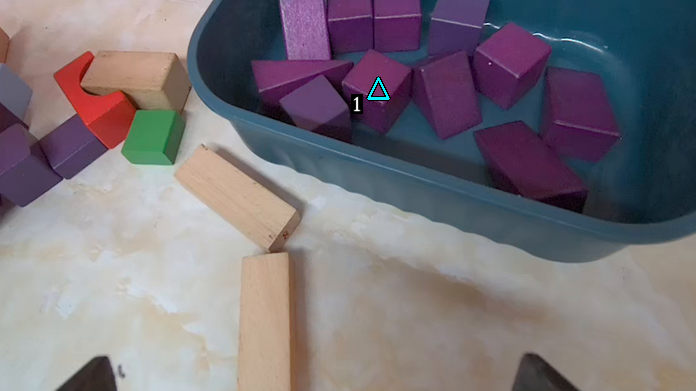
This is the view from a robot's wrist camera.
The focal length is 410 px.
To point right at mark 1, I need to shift 4 centimeters to the right and 1 centimeter up.
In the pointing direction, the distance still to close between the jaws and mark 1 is 16 centimeters.
